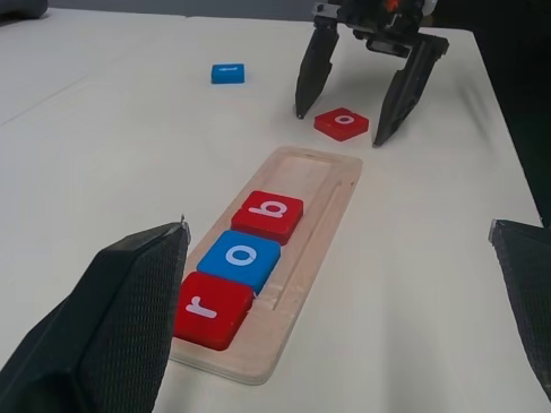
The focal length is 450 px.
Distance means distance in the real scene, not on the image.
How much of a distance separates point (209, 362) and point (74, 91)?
0.365 meters

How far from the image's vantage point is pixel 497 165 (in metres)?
0.316

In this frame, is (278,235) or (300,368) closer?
(300,368)

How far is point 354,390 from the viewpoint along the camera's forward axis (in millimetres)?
179

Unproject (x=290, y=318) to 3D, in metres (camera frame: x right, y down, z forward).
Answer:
(0.007, 0.049, 0.205)

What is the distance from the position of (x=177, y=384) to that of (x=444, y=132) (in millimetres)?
277

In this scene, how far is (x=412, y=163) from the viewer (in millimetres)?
324

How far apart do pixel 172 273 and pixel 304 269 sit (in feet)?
0.462

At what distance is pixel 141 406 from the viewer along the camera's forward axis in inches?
3.10

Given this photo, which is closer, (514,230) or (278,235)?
(514,230)

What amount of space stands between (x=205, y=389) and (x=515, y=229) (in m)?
0.137

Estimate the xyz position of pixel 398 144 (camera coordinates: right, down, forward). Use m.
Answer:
(0.096, -0.049, 0.347)

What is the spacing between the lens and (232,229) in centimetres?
25.9

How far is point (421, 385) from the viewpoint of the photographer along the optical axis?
0.178 m

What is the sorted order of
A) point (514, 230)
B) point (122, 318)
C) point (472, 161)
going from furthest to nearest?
1. point (472, 161)
2. point (514, 230)
3. point (122, 318)

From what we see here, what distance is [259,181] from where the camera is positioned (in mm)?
306

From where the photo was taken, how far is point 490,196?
0.286 meters

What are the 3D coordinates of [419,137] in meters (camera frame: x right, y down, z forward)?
(0.114, -0.055, 0.354)

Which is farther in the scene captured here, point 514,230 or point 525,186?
point 525,186

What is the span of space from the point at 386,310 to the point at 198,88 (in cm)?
31.7

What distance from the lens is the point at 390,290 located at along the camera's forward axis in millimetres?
222

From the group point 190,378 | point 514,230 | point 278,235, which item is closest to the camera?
point 514,230

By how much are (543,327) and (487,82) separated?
1.402ft
